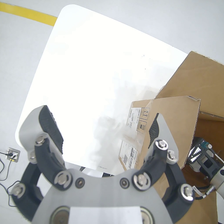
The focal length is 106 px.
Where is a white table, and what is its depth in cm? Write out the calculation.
Pixel: (80, 69)
Opposite edges: (68, 162), (126, 25)
Size in pixels = √((126 - 68)² + (162 - 25)²) = 149 px
True size ≈ 59.7 cm
Depth = focal length × true size / size in pixels = 106 × 59.7 / 149 = 42.5 cm
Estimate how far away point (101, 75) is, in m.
0.411
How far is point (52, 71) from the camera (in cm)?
39.2
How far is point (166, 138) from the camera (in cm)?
9.5
